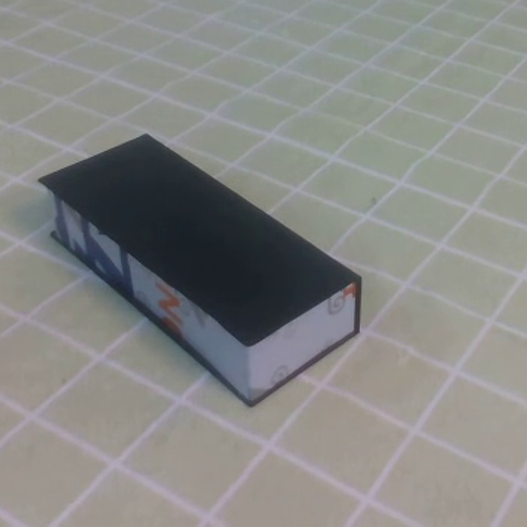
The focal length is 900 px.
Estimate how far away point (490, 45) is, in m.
0.74
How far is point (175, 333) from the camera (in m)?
0.44
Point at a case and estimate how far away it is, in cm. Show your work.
Position in the image: (182, 236)
Edges: (148, 315), (247, 200)
Span in the image = √((247 - 148)² + (315 - 200)²) = 152 px
Actual span ≈ 7.6 cm
Depth = focal length × actual span / span in the image = 900 × 7.6 / 152 = 45.0 cm
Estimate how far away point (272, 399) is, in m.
0.42
